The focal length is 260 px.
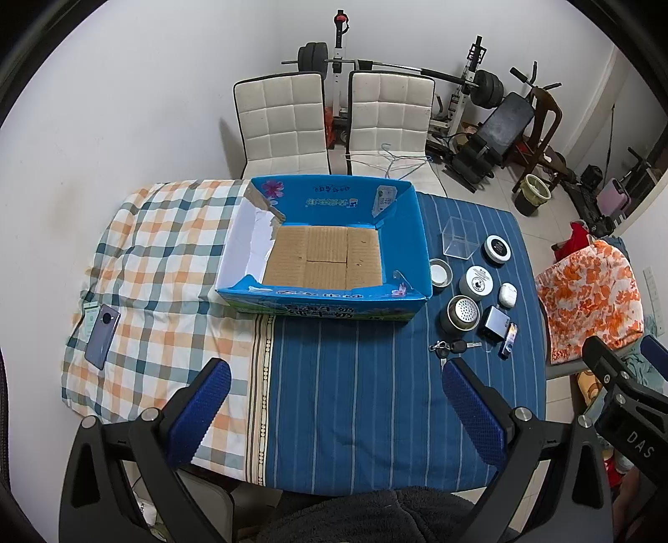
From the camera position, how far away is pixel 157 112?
1.849 feet

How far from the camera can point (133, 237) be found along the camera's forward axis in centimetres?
52.6

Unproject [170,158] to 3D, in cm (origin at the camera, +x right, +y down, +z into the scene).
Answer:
(-61.8, -46.6, 72.2)

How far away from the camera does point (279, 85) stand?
82.3 cm

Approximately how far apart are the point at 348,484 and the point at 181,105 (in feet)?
4.09

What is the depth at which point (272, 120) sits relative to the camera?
95.5cm

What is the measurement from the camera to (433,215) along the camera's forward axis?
22.32 inches

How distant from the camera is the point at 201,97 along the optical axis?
771 mm

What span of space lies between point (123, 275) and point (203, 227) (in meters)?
0.26

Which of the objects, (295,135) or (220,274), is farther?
(295,135)

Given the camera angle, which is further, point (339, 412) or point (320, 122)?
point (320, 122)

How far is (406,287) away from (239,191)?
1.553 feet

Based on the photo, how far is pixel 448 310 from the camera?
1.401 feet

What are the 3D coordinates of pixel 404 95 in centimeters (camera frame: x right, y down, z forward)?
(30.4, -82.9, 87.7)

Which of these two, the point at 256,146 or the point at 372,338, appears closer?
the point at 372,338

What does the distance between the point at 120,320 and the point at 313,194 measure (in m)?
0.54

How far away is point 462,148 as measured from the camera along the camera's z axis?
4.827 ft

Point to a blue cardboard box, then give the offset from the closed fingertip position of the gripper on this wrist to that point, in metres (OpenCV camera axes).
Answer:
(322, 247), offset (-0.028, -0.110, 0.390)
